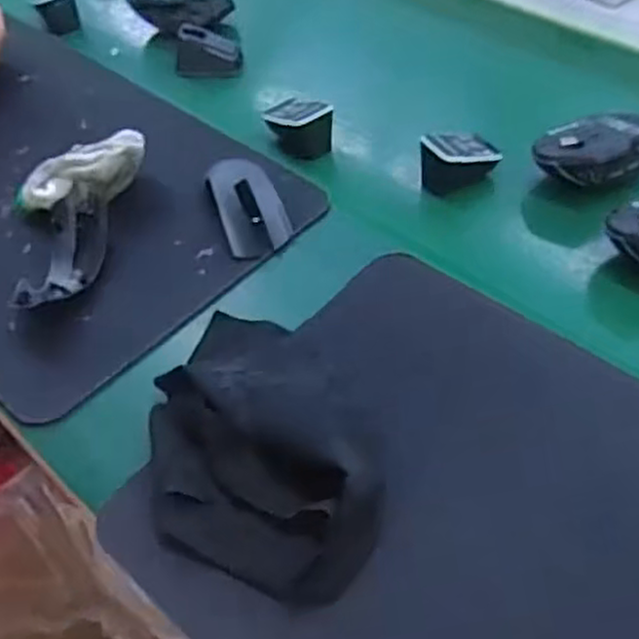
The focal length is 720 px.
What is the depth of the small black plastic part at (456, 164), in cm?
62.5
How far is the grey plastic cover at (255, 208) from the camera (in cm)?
59.4
